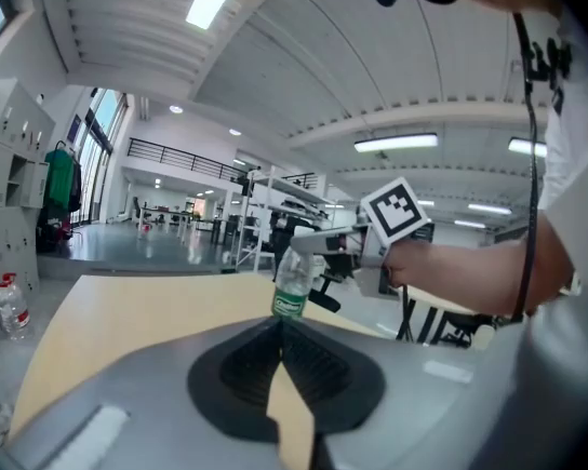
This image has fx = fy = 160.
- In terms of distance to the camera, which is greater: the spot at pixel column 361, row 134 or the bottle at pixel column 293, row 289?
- The spot at pixel column 361, row 134.
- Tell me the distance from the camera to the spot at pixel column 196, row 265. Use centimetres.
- 231 cm.
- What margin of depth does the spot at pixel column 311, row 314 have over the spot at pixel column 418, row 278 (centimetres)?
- 44 cm.
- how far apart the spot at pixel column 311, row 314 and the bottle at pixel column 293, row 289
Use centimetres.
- 47 cm.
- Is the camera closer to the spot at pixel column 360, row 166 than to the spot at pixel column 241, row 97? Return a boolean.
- False
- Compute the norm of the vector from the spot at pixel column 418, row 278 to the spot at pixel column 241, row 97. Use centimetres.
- 273 cm.
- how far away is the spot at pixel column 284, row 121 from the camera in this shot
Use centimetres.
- 238 cm.
